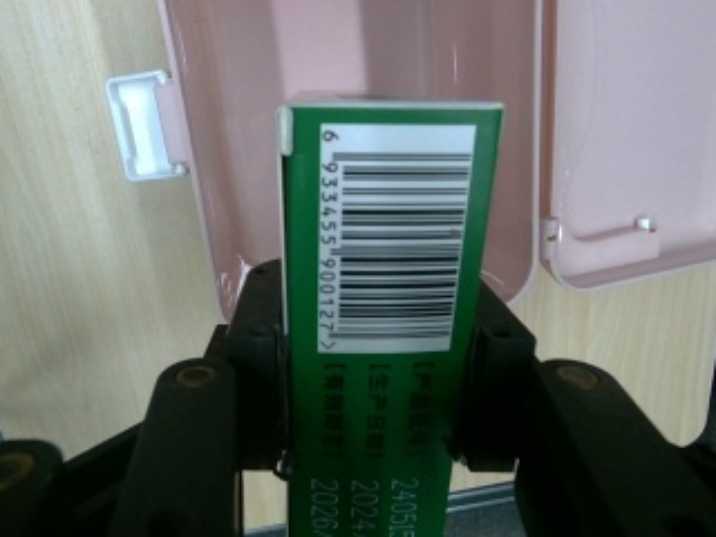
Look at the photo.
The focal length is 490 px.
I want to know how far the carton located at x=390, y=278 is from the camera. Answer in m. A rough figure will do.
Approx. 0.07 m
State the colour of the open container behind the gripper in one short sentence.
The open container is pink.
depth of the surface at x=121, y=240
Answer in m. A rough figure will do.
Approx. 0.33 m
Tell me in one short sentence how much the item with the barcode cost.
I can't tell its price from the photo.
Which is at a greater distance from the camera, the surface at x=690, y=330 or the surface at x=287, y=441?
The surface at x=690, y=330
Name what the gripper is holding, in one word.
Box
